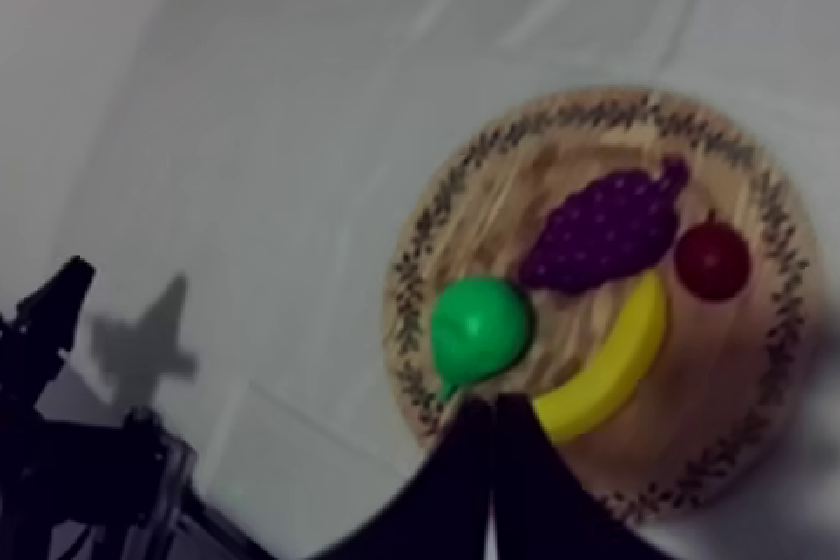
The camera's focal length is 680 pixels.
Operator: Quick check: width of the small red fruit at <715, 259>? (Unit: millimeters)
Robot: around 49 millimeters
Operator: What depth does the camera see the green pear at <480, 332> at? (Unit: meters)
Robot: around 0.429 meters
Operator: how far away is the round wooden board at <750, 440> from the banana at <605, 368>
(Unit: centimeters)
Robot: around 9.9 centimeters
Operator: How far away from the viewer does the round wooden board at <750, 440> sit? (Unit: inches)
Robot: around 15.0 inches
